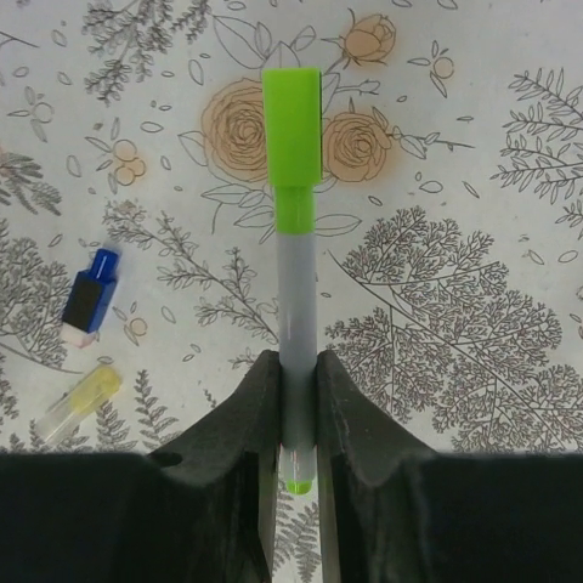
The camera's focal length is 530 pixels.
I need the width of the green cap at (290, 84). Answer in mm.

11 millimetres

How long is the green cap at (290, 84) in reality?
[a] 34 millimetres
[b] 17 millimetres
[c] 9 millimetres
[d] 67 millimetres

[a]

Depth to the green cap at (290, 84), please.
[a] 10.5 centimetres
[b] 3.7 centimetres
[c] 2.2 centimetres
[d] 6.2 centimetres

[a]

